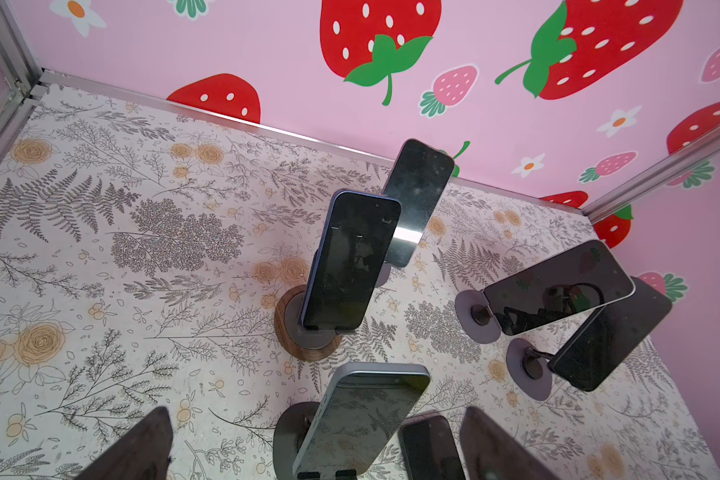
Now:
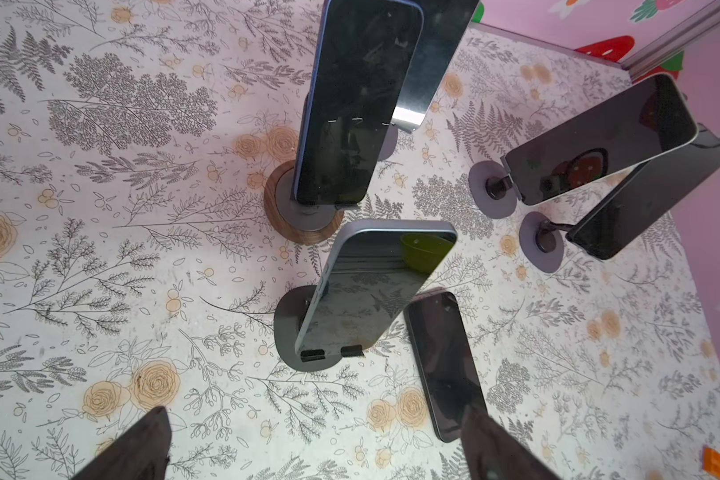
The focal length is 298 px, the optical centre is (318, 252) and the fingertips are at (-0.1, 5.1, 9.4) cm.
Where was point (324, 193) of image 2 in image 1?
[326, 322]
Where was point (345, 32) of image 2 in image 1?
[346, 214]
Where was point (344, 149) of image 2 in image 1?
[344, 288]
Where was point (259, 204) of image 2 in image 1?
[270, 322]
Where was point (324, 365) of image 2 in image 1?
out of view
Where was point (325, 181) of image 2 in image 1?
[328, 312]
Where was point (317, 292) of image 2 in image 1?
[318, 415]
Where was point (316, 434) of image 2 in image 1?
out of view
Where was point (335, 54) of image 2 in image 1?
[338, 227]
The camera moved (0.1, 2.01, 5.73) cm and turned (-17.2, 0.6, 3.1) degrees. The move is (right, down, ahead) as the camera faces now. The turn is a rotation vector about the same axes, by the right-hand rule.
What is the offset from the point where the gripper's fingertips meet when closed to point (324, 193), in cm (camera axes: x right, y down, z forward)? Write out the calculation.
Same point in image 1: (326, 322)
Lens distortion: small, but non-square pixels can throw off triangulation
Depth by eye ≈ 26.9 cm
Right of the camera ≈ 0.6 cm
Down from the camera ≈ -5.0 cm
Offset = (right, down, depth) - fingertips = (0.6, -5.0, 26.9) - (-0.1, 5.1, 9.4) = (0.7, -10.1, 17.5) cm
Is that point where the fingertips would close? no
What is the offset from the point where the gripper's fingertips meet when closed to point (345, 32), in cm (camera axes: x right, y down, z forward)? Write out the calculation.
Same point in image 1: (346, 214)
Lens distortion: small, but non-square pixels can throw off triangulation
Depth by eye ≈ 19.0 cm
Right of the camera ≈ 1.7 cm
Down from the camera ≈ -13.2 cm
Offset = (right, down, depth) - fingertips = (1.7, -13.2, 19.0) - (-0.1, 5.1, 9.4) = (1.8, -18.3, 9.6) cm
Is that point where the fingertips would close? no
